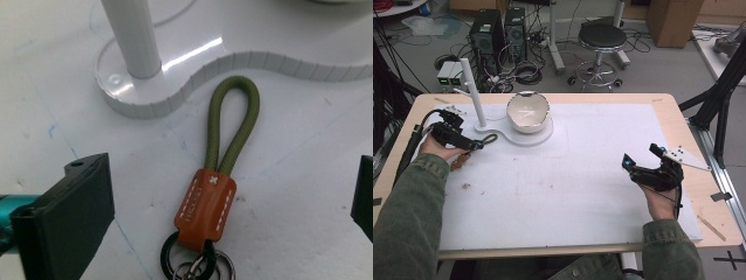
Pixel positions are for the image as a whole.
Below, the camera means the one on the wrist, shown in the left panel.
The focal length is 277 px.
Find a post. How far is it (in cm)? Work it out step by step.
Pixel: (133, 38)
Edge pixels: (117, 41), (153, 28)
Size in the image = √((153 - 117)² + (41 - 28)²) = 38 px
Physical size ≈ 1.9 cm
Depth = focal length × physical size / size in the image = 277 × 1.9 / 38 = 13.8 cm
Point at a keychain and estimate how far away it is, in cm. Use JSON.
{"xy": [205, 205], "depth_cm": 13.7}
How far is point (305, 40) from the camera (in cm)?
17.4
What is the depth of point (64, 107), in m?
0.170
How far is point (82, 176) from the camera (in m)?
0.079
